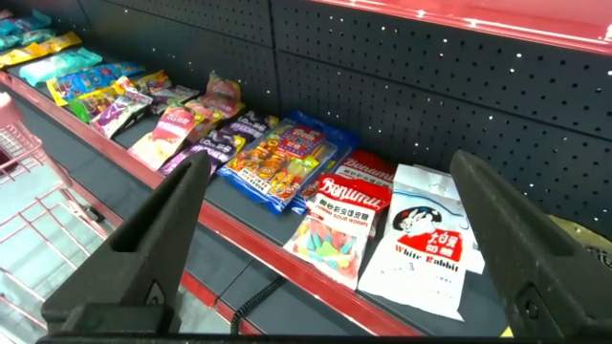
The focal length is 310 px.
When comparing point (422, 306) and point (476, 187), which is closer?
point (476, 187)

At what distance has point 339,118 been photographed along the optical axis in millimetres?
667

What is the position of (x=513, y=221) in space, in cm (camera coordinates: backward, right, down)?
(-8.9, 5.8, 1.4)

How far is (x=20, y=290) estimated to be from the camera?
990 mm

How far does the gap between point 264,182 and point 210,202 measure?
0.11m

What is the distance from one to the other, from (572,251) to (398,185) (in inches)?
17.76

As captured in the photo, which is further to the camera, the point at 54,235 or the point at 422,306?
the point at 54,235

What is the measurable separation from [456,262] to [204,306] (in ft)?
2.38

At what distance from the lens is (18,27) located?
1.22 m

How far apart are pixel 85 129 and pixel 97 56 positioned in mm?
400

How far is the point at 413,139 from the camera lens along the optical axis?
0.60 m

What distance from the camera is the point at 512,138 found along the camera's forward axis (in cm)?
49.3

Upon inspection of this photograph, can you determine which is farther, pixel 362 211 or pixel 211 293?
pixel 211 293

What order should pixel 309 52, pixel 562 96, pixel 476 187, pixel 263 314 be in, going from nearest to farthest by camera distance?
pixel 476 187 → pixel 562 96 → pixel 309 52 → pixel 263 314

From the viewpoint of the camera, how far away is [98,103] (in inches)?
31.74

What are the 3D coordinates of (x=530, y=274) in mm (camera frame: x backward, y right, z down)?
(-81, 56, 26)

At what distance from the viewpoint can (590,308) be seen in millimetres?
66

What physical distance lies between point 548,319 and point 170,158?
2.235ft

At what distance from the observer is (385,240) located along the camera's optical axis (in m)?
0.47

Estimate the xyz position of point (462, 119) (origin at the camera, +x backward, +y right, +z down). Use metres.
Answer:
(-0.520, 0.252, -0.087)

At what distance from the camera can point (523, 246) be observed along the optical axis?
8.4cm

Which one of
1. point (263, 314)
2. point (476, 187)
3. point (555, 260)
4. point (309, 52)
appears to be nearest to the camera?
point (555, 260)

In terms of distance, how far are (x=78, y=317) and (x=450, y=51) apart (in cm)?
51.9
